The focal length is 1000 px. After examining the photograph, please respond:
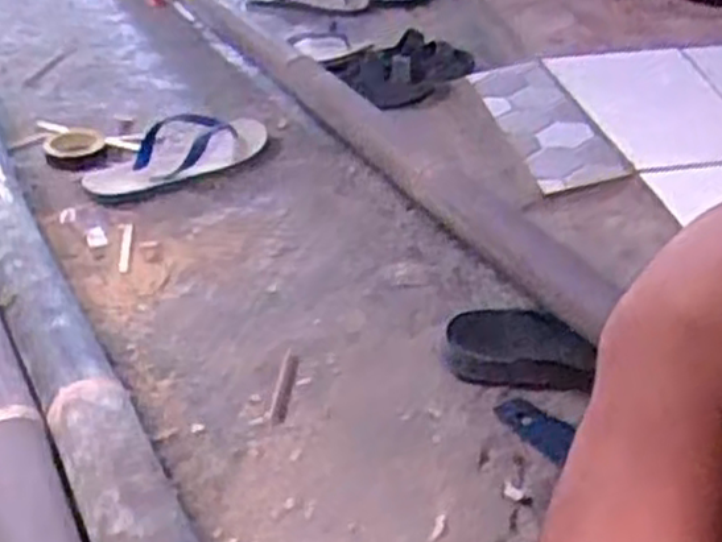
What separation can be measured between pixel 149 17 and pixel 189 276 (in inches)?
30.81

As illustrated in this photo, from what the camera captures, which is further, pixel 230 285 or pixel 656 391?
pixel 230 285

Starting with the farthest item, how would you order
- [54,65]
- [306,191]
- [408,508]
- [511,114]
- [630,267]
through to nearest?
[54,65] → [511,114] → [306,191] → [630,267] → [408,508]

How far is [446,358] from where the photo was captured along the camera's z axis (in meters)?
1.03

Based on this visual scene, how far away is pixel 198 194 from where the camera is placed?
1.31 metres

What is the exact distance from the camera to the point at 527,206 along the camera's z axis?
4.077ft

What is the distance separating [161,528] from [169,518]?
1.3 centimetres

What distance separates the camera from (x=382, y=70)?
60.65 inches

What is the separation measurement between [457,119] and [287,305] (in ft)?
1.51

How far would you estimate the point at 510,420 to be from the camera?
94.4 cm

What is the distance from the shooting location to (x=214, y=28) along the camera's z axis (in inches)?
65.36

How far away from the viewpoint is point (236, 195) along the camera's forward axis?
4.292 feet

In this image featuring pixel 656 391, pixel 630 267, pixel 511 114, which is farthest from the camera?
pixel 511 114

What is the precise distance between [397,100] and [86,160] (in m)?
0.45

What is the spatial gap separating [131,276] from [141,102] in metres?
0.45

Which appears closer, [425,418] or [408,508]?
[408,508]

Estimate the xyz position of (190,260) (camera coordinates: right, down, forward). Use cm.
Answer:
(-20.0, -1.3, 118.8)

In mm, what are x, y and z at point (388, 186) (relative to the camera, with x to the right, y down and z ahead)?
(37, -111, 1303)

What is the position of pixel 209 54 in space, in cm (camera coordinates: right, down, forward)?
(-25.0, -35.7, 164.5)

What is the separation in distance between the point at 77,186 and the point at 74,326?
0.40 metres

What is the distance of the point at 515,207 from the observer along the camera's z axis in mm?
1241

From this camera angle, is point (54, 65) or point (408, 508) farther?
point (54, 65)

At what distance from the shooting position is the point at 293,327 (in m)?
1.10
